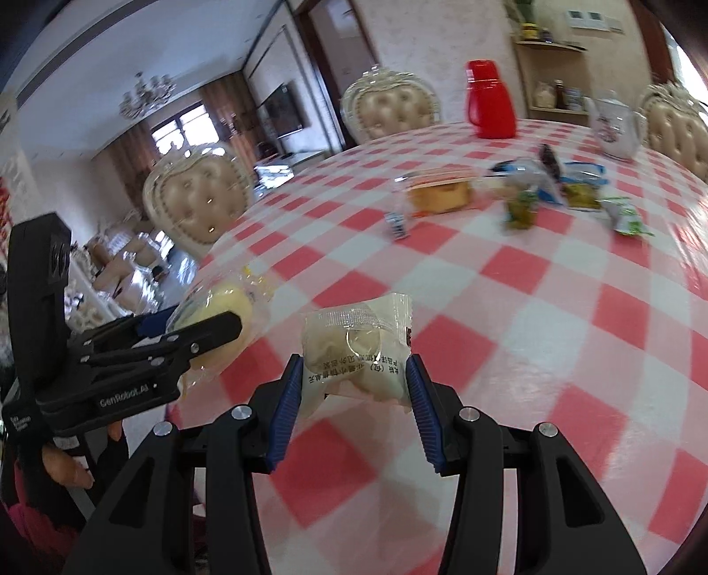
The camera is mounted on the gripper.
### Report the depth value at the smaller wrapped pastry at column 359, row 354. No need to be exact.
It's 0.11 metres away.

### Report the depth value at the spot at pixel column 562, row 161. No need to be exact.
It's 0.39 metres away.

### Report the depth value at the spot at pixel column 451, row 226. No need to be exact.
It's 0.30 metres away.

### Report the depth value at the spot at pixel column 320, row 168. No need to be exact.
It's 0.75 metres away.

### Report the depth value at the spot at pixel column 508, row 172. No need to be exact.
It's 0.28 metres away.

